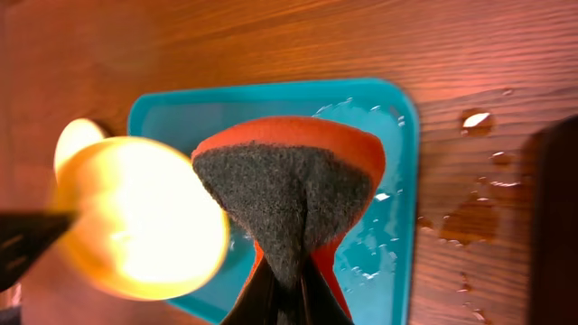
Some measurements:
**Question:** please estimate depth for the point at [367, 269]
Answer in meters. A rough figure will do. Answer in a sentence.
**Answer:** Looking through the camera, the point at [367, 269] is about 0.29 meters away.

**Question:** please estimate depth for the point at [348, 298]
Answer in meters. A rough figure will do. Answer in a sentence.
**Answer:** Looking through the camera, the point at [348, 298] is about 0.30 meters away.

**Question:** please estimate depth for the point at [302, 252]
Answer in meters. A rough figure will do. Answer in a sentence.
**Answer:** Looking through the camera, the point at [302, 252] is about 0.08 meters away.

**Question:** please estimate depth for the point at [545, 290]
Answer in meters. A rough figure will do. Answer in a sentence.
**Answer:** Looking through the camera, the point at [545, 290] is about 0.22 meters away.

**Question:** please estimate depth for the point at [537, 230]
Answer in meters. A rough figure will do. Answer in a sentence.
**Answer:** Looking through the camera, the point at [537, 230] is about 0.22 meters away.

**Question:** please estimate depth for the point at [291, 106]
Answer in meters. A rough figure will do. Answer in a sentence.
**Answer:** Looking through the camera, the point at [291, 106] is about 0.32 meters away.

